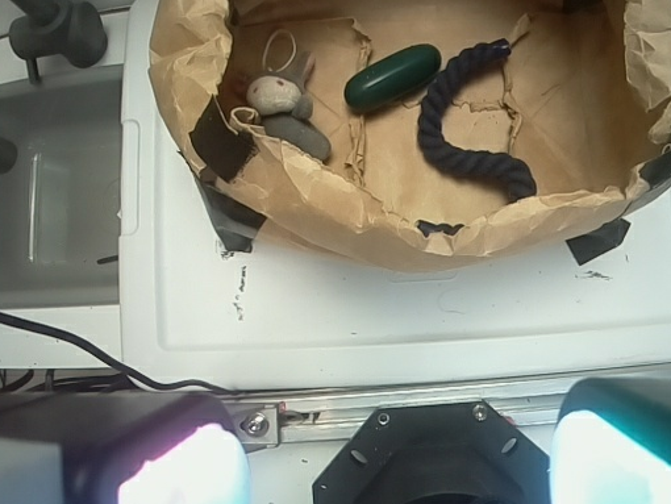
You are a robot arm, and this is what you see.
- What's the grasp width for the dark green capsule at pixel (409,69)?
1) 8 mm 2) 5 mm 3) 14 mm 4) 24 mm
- 4
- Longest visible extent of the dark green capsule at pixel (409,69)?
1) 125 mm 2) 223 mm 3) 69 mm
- 3
